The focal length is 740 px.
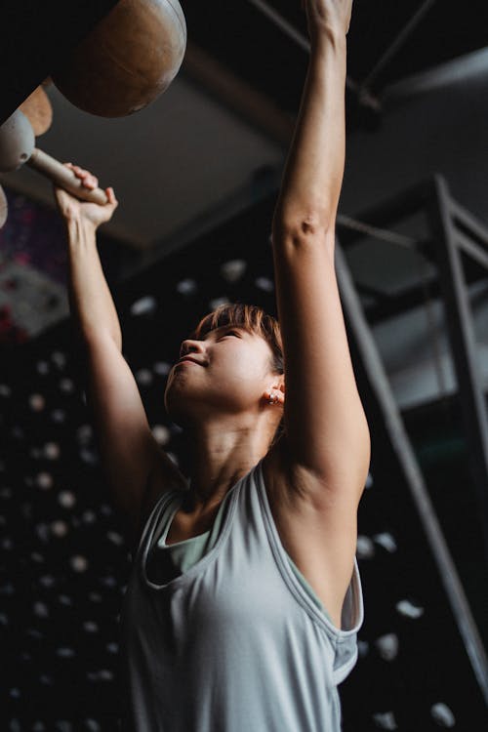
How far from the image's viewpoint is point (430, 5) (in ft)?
12.3

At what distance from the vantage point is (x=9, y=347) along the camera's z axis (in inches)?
121

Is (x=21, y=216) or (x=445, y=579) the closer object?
(x=445, y=579)

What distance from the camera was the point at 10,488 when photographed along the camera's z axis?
9.89 feet

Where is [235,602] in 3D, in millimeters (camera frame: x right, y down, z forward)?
(-9, 269, 835)

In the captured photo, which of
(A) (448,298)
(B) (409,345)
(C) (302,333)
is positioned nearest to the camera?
(C) (302,333)

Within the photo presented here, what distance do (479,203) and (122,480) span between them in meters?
3.53

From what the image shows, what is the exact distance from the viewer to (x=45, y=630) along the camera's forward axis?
2814 mm

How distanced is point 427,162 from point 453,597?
317 centimetres

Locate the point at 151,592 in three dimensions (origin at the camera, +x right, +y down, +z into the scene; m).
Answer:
(-0.12, 0.28, 0.92)

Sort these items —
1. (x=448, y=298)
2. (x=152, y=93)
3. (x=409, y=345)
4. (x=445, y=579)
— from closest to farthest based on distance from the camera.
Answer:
(x=152, y=93) < (x=445, y=579) < (x=448, y=298) < (x=409, y=345)

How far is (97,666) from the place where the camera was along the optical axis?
2.69 meters

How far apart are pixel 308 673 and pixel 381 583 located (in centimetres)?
131

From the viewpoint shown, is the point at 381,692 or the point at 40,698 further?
the point at 40,698

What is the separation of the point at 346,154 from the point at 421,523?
3.41 meters

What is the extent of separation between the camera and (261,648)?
2.72ft

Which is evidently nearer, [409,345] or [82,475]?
[82,475]

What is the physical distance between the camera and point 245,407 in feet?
3.43

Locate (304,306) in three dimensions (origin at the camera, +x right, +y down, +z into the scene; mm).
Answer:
(71, -70, 875)

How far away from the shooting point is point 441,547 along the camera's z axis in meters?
2.06

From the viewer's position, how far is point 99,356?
1.21m

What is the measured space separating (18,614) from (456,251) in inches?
85.4
